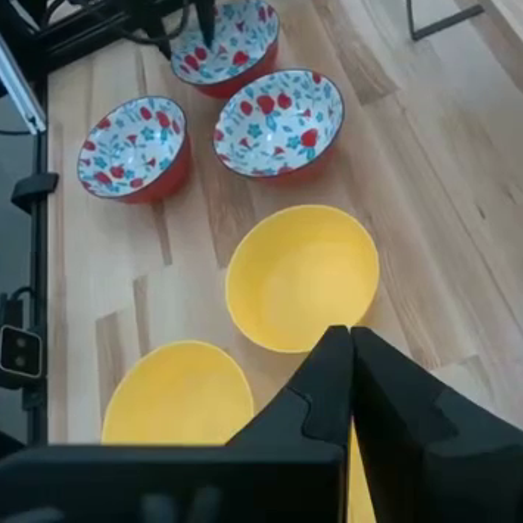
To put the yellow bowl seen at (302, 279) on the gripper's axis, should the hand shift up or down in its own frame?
Down.
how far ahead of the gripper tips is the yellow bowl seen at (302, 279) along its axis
Roughly 276 mm.
